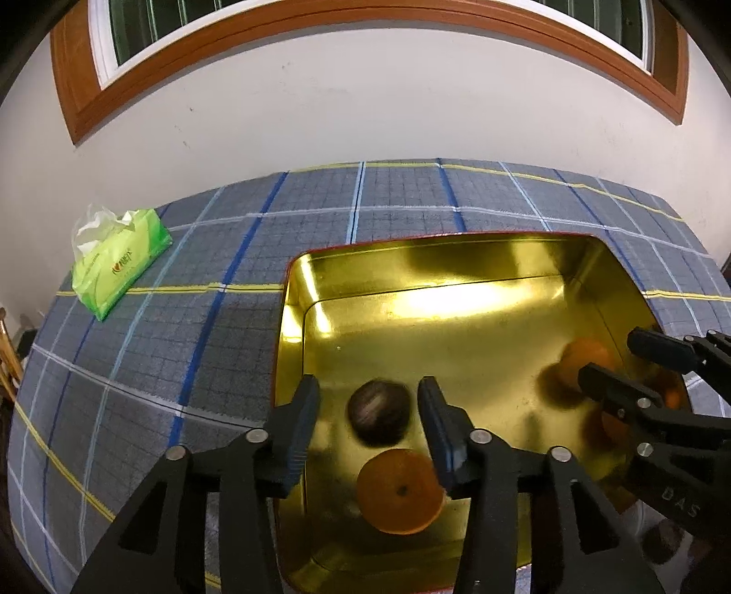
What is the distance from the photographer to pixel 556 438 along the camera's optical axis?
0.419ft

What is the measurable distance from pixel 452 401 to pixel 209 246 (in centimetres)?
27.3

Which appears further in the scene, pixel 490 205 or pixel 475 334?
pixel 490 205

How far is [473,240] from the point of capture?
0.17m

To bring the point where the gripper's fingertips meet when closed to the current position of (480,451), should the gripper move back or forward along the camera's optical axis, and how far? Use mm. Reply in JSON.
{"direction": "back", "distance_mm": 62}

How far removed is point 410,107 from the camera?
383mm

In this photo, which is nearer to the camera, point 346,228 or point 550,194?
point 346,228

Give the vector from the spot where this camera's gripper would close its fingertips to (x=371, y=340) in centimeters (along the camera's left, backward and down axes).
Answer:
(-0.3, -5.1, -1.4)

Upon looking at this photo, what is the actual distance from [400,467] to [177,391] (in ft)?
0.53

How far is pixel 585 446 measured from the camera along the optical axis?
12.0 cm

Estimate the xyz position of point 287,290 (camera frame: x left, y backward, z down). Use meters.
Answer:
(0.042, -0.145, -0.010)

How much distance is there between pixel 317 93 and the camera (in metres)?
0.36

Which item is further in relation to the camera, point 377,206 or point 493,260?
point 377,206

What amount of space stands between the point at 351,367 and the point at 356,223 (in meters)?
0.15

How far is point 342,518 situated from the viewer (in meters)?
0.12

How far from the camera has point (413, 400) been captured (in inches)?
6.10

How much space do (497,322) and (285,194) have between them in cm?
27.1

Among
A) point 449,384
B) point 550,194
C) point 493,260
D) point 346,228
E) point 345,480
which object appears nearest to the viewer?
point 345,480

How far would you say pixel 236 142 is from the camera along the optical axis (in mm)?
413

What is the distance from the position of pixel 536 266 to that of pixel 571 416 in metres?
0.12

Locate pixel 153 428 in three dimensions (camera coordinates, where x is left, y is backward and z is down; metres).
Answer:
(0.153, -0.145, 0.086)

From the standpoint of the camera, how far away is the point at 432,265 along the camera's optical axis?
7.20 inches

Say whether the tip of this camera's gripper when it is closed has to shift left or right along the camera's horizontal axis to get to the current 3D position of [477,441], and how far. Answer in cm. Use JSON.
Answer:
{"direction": "right", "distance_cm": 3.3}

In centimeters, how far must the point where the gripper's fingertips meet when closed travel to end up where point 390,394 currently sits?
1.7

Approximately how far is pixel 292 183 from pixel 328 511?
0.35 meters

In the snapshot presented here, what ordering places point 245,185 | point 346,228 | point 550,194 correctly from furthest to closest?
point 245,185
point 550,194
point 346,228

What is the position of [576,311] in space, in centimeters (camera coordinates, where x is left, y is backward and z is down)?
(-16.9, -18.2, 0.2)
